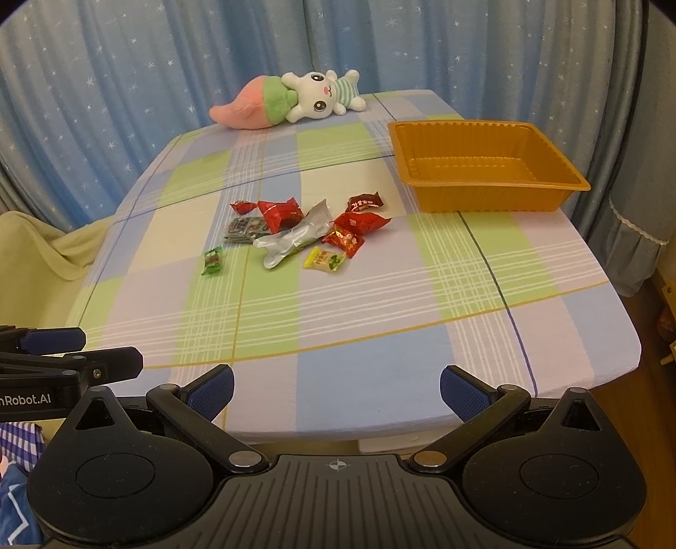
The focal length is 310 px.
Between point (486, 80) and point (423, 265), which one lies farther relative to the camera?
point (486, 80)

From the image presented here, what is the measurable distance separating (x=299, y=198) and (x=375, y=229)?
0.470 ft

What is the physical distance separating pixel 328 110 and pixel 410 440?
2.265 feet

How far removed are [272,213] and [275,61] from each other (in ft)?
2.061

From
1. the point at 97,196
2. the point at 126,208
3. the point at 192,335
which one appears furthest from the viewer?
the point at 97,196

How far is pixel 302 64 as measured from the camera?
28.01 inches

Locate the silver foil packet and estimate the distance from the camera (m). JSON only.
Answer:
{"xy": [296, 239], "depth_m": 0.380}

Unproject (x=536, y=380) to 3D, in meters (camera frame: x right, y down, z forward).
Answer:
(0.185, 0.081, 0.243)

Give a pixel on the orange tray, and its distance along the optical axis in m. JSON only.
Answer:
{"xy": [486, 197], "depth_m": 0.363}

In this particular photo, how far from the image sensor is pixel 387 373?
10.95 inches

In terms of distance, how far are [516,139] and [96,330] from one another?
29.57 inches

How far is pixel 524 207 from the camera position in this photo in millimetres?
373

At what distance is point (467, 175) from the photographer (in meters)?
0.452

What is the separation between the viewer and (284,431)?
256mm

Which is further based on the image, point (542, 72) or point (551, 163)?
point (542, 72)

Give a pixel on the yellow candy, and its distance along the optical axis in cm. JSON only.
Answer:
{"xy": [325, 259], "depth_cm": 36.6}

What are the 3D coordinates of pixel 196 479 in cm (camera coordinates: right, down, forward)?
(-2.6, 3.5, 4.7)

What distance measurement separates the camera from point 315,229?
0.387 meters

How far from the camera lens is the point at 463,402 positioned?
11.0 centimetres

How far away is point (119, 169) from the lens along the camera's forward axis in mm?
895
